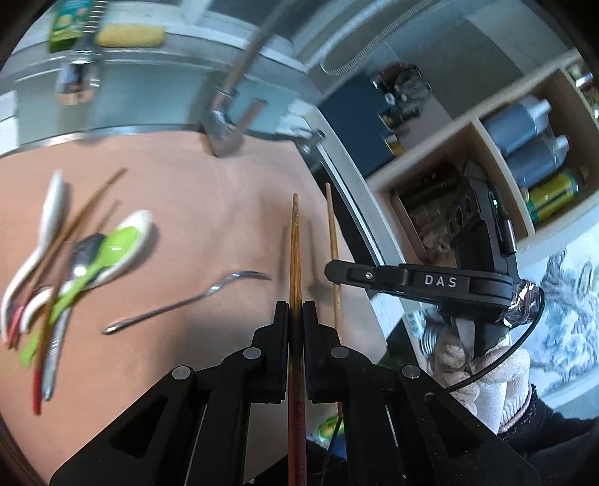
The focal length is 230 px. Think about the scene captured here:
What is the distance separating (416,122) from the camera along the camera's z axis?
47.0cm

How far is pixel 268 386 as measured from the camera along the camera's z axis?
6.8 centimetres

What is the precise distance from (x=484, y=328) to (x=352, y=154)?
1.638ft

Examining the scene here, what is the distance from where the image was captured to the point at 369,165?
50.6 cm

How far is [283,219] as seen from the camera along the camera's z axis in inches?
12.17

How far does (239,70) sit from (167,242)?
218 mm

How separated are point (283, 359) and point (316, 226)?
279 millimetres

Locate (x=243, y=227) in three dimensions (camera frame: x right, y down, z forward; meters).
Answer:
(-0.061, -0.024, 0.262)

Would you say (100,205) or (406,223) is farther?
(406,223)

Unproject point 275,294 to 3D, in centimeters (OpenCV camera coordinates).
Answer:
(-2.3, 5.1, 25.4)

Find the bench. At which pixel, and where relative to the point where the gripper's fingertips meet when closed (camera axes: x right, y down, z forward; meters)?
[209,209], offset (-0.095, -0.078, 0.111)

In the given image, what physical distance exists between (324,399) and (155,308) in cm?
16.6

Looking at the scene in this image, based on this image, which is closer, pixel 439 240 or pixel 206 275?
pixel 206 275

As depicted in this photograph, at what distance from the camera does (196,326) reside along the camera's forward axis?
0.612ft

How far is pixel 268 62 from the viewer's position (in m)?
0.417

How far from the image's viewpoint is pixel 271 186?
320mm

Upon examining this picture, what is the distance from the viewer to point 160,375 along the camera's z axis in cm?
14.7

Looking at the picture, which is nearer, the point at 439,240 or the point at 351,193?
the point at 351,193
